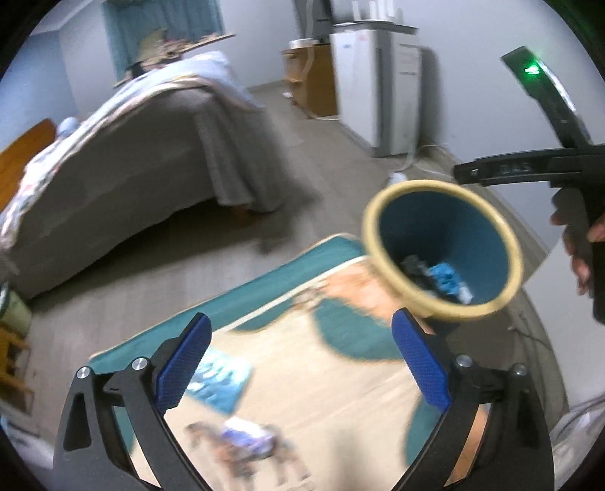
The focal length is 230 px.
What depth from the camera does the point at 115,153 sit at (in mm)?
447

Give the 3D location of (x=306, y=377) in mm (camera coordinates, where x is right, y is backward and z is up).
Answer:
(3, -228, -141)

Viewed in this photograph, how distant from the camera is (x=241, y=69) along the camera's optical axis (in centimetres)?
213.9

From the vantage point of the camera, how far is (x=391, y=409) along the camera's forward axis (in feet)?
0.608

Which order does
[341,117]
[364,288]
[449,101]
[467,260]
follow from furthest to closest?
[341,117], [449,101], [467,260], [364,288]

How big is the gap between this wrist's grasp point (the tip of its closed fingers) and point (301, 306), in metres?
0.151

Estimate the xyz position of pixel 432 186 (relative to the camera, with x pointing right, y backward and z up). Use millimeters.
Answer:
(230, -358, 113)

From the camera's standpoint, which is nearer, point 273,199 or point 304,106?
point 273,199

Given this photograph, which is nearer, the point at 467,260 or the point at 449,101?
the point at 467,260

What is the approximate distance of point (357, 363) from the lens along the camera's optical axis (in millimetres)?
226

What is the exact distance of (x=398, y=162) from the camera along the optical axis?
89.0cm

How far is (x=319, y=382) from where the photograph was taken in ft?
0.730

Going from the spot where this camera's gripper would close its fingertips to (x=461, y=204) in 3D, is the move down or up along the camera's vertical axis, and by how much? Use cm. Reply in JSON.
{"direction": "up", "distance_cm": 11.7}

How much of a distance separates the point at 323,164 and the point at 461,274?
2.337ft

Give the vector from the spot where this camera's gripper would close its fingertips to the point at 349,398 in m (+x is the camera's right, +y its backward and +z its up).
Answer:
(0.048, -0.074, -0.121)

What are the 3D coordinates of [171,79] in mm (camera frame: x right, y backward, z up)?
(-339, -406, 439)

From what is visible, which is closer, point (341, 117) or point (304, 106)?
point (341, 117)

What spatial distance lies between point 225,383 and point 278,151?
1.051 meters

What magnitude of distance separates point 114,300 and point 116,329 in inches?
5.09

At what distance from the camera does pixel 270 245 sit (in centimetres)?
67.8

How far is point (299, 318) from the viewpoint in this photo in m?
0.270

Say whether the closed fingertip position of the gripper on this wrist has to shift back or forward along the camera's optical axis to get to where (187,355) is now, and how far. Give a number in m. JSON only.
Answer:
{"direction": "back", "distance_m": 0.049}

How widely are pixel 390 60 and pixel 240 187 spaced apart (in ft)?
2.361

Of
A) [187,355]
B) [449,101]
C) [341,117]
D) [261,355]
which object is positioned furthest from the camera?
[341,117]

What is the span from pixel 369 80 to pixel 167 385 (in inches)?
38.15

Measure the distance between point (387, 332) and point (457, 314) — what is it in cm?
8.5

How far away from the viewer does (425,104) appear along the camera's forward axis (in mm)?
773
